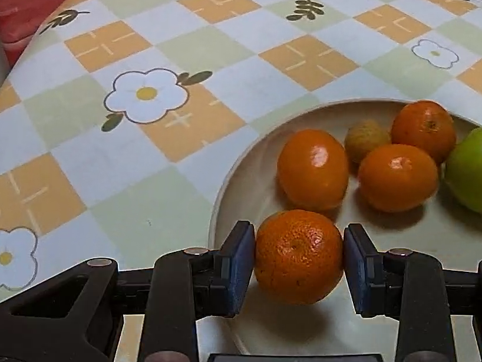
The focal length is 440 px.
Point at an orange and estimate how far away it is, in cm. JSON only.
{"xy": [300, 252], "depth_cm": 15.2}
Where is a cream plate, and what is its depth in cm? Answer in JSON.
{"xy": [441, 229], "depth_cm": 22.8}
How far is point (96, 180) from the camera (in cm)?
22.8
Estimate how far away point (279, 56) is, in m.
0.331
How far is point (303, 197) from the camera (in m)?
0.210
